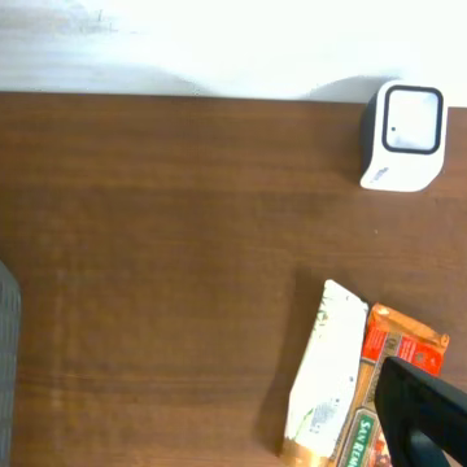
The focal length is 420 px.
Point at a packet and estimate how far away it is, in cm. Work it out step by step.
Location: (322, 391)
Edge pixels: (299, 369), (354, 387)
Size in the image = √((354 − 299)² + (387 − 369)²) = 58 px
Physical size ≈ 6.2 cm
Distance from the camera = focal length × physical size ÷ size in the image = 420 × 6.2 ÷ 58 = 44.9 cm
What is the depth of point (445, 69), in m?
0.557
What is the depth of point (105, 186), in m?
0.589
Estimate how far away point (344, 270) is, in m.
0.549
